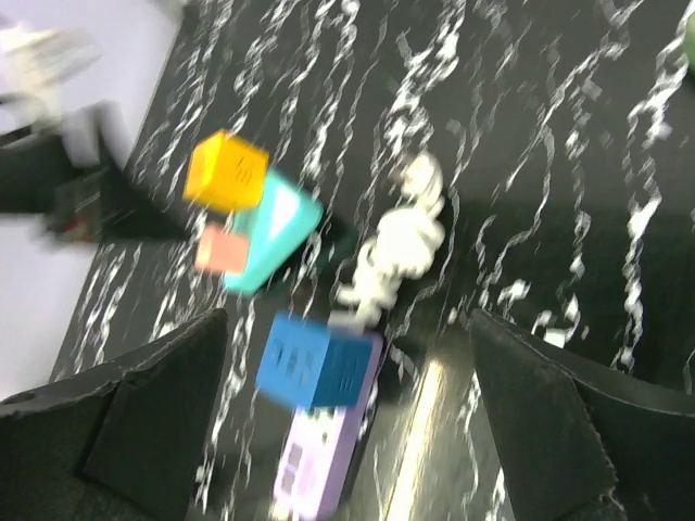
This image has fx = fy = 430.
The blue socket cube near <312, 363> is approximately 81 millimeters in width.
